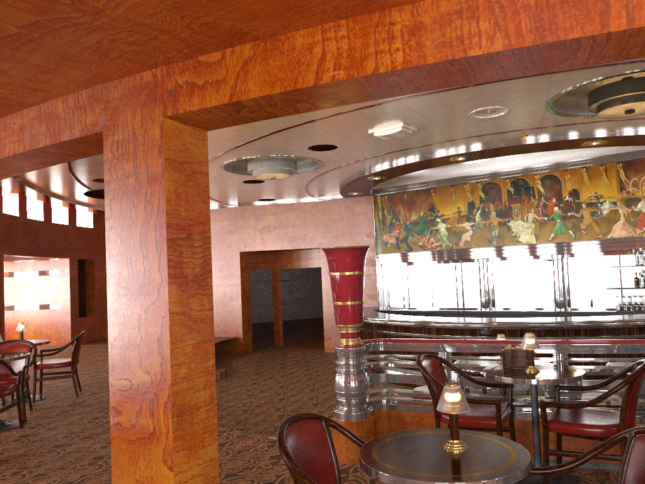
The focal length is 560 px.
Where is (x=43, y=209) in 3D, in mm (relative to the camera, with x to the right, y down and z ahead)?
(-6113, -882, 12250)

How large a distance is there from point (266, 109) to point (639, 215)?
925cm

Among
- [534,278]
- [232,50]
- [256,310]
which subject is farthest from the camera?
[256,310]

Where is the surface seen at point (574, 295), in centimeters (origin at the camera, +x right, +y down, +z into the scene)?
(463, 84, 1029)

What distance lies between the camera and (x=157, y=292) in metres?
2.16

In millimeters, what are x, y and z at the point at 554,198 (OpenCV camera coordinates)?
(4287, -940, 10316)

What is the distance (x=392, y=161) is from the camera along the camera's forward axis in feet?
29.9

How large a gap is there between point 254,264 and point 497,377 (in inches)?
423

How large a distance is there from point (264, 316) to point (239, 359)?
1068 cm

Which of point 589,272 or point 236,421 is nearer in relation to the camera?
point 236,421

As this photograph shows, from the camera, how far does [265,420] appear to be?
708cm

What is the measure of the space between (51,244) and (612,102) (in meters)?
11.4

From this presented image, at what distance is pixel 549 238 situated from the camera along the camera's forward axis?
10.4 metres

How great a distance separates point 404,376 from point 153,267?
9.26ft

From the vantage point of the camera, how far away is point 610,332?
7565 millimetres

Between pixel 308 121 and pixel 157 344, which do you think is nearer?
pixel 157 344

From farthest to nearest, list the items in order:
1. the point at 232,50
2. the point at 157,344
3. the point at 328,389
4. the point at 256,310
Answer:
1. the point at 256,310
2. the point at 328,389
3. the point at 157,344
4. the point at 232,50

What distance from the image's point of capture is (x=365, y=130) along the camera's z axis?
278 inches

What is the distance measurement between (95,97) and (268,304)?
21.2 metres

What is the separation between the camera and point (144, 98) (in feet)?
7.25

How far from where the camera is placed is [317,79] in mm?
1867

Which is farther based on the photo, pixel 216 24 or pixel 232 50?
pixel 232 50

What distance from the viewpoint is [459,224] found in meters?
11.4
